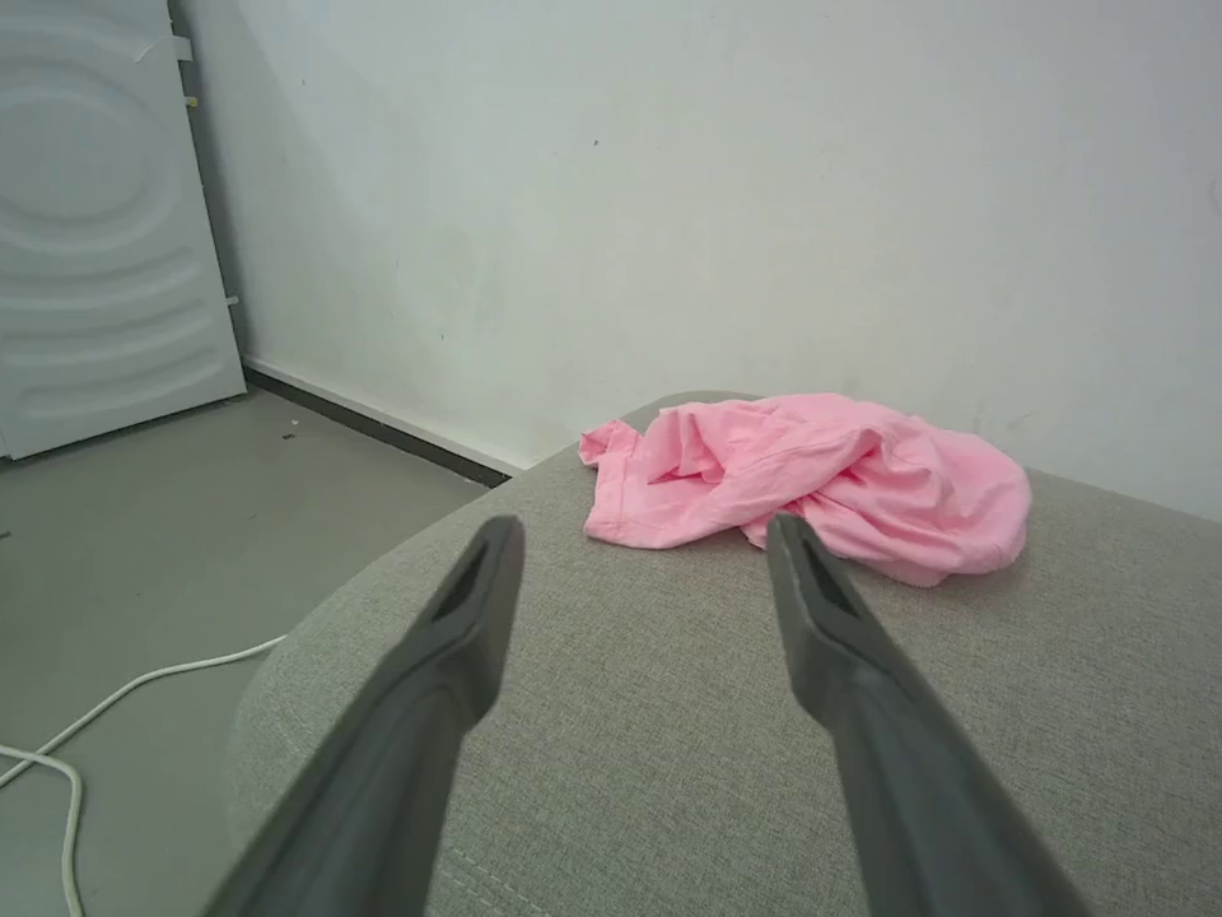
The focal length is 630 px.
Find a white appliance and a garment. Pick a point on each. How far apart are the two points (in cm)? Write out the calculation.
White appliance: pixel (49, 229), depth: about 99.4 cm
Garment: pixel (824, 476), depth: about 33.6 cm
Gap in the image plane: about 116.3 cm
Depth gap = 99.4 - 33.6 = 65.8 cm
Total distance = sqrt(gap in the image plane^2 + depth gap^2) = sqrt(116.3^2 + 65.8^2) = 133.6 cm
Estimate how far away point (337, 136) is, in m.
1.021
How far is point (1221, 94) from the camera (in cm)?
47.3
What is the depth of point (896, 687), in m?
0.070
